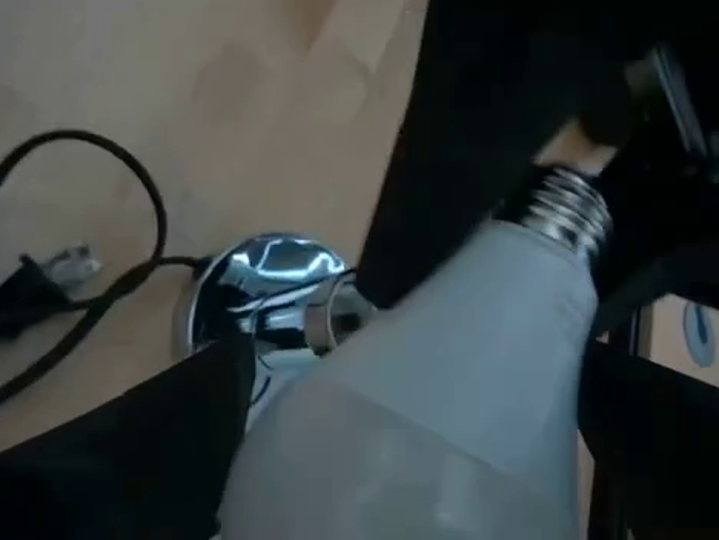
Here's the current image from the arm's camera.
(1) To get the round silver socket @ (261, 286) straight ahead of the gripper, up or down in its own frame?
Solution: down
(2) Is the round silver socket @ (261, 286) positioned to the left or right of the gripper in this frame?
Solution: left
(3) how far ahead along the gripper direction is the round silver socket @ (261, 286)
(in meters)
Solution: 0.133 m
